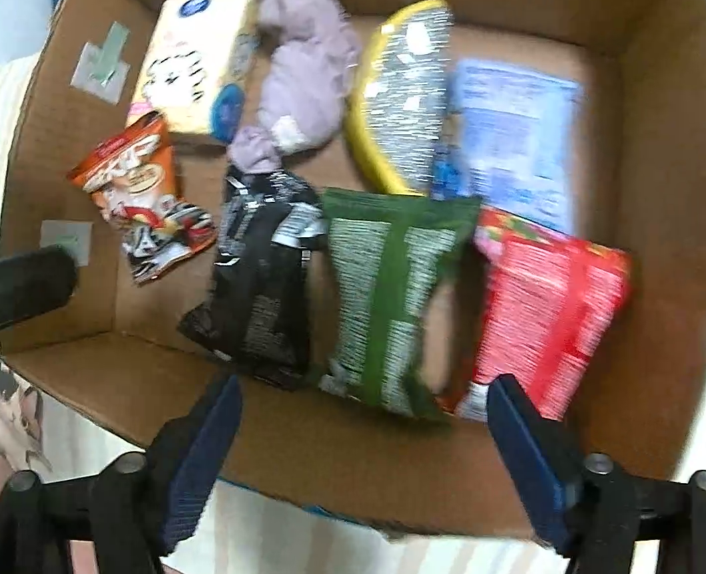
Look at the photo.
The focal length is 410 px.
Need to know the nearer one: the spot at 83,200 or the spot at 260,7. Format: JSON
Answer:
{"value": "spot at 260,7"}
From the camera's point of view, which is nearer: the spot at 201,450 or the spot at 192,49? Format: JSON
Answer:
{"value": "spot at 201,450"}
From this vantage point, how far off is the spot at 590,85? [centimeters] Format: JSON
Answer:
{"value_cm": 19.6}
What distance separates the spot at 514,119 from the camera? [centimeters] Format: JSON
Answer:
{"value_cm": 17.1}
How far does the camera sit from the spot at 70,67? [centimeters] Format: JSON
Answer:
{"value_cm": 17.8}
